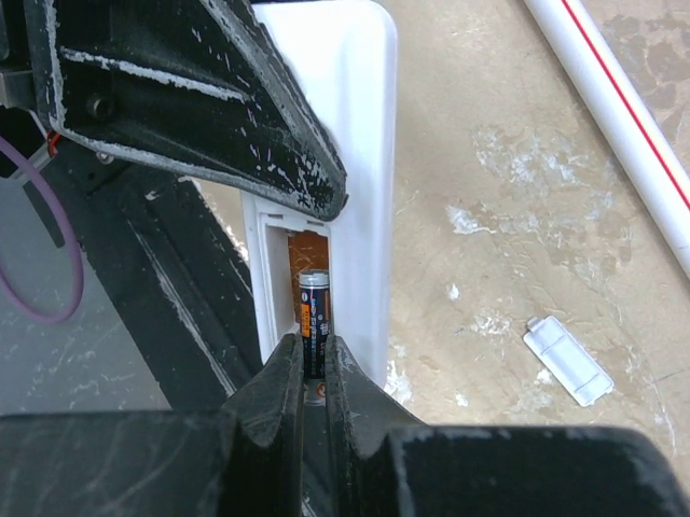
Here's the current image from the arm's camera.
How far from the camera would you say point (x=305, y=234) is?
I'd say 5.7 in.
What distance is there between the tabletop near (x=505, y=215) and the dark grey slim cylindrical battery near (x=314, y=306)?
8.3 in
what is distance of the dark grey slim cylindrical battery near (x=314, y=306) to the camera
That's 5.4 in.
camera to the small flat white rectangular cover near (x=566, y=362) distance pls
About 11.7 in.
